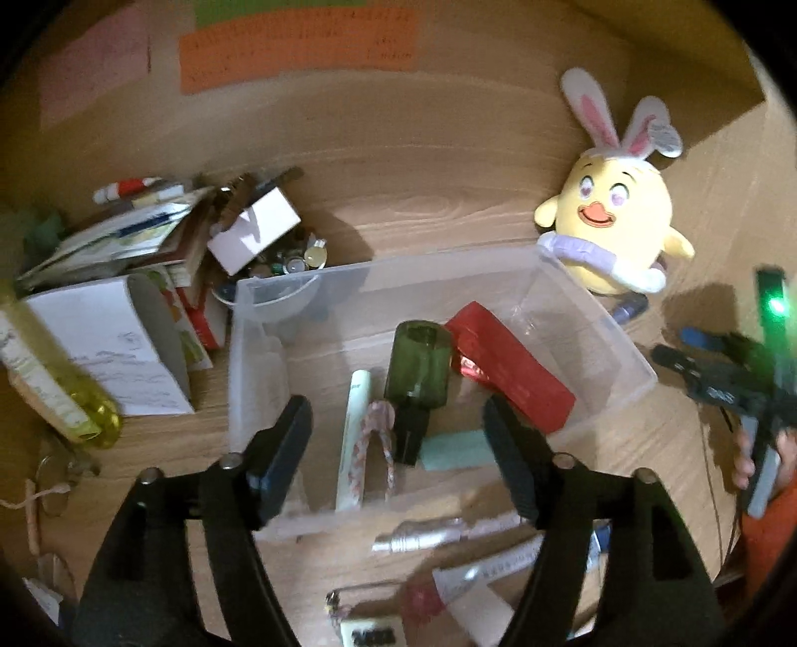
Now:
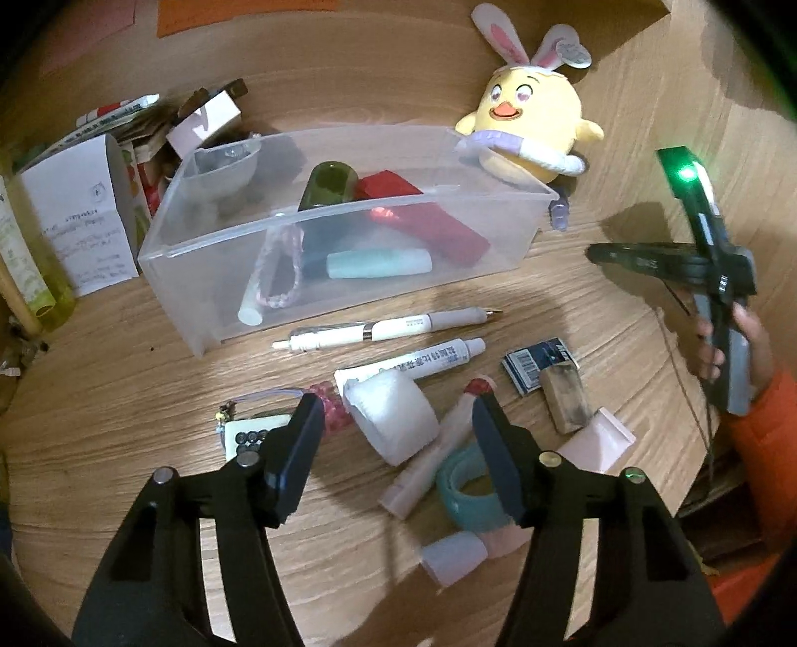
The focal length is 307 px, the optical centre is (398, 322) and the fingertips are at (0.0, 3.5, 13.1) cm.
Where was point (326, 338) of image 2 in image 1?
[425, 540]
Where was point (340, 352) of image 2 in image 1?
[436, 548]
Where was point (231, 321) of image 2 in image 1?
[325, 515]
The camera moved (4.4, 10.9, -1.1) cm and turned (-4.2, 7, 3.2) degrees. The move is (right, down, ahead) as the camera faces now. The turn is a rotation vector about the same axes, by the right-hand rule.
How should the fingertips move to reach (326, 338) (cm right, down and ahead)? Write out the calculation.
In image 1: (425, 540)
Lens distortion: too large to triangulate
Depth: about 16.9 cm
Right of the camera = (x - centre x) * depth / focal length = (326 - 398) * 16.9 / 307 = -4.0 cm
Down from the camera = (y - centre y) * depth / focal length = (338 - 322) * 16.9 / 307 = 0.9 cm
Offset = (right, down, depth) - fingertips = (-4.0, 0.9, 16.9) - (0.0, 3.5, 13.1) = (-4.0, -2.6, 3.8) cm
Between the fingers? no
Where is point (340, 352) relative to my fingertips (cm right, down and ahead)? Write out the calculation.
In image 1: (436, 548)
Lens distortion: too large to triangulate
Depth: about 17.3 cm
Right of the camera = (x - centre x) * depth / focal length = (340 - 398) * 17.3 / 307 = -3.3 cm
Down from the camera = (y - centre y) * depth / focal length = (352 - 322) * 17.3 / 307 = 1.7 cm
Offset = (right, down, depth) - fingertips = (-3.3, 1.7, 17.3) - (0.0, 3.5, 13.1) = (-3.3, -1.8, 4.2) cm
Between the fingers? no
